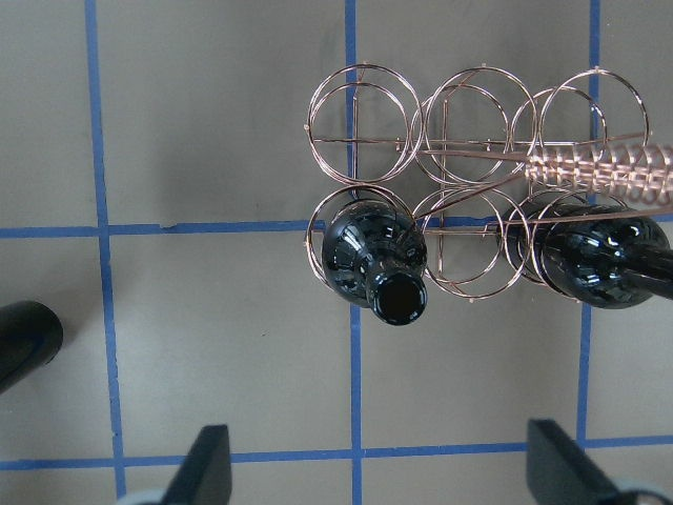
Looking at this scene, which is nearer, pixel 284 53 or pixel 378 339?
pixel 284 53

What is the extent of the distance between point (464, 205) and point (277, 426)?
0.29 meters

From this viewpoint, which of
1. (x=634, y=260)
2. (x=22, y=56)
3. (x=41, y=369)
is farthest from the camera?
(x=41, y=369)

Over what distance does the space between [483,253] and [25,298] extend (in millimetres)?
454

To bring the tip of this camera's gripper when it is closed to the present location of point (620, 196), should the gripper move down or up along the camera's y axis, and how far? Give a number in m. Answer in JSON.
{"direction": "up", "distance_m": 0.077}

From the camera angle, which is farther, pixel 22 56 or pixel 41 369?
pixel 41 369

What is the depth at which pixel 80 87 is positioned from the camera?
18.05 inches

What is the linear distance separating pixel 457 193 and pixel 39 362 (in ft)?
1.37

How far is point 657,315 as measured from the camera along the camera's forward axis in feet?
1.65

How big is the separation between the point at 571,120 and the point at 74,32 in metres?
0.48

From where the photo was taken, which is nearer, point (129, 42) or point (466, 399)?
point (129, 42)

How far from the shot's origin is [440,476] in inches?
20.21

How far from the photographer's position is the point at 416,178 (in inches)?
18.82

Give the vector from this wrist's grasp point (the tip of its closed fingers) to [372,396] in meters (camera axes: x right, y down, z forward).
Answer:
(0.023, 0.089, 0.341)

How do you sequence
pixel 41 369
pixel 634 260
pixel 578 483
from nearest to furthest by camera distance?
pixel 578 483 → pixel 634 260 → pixel 41 369

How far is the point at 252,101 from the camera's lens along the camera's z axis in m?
0.47

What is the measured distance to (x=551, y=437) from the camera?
0.430 feet

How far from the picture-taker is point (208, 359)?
0.49 m

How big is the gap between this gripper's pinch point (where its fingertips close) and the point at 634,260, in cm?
22.4

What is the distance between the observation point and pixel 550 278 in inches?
14.59

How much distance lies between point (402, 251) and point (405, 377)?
23.7 cm

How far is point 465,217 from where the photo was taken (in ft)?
1.59

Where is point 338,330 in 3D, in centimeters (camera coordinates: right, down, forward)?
(-0.1, 7.9, 49.3)

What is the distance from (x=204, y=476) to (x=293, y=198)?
375mm

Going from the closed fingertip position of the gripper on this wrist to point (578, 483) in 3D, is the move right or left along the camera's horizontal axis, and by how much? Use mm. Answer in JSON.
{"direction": "right", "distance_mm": 44}

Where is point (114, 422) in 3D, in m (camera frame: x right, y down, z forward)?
(-0.228, 0.172, 0.496)

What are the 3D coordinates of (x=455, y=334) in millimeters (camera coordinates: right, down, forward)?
(119, 83, 497)
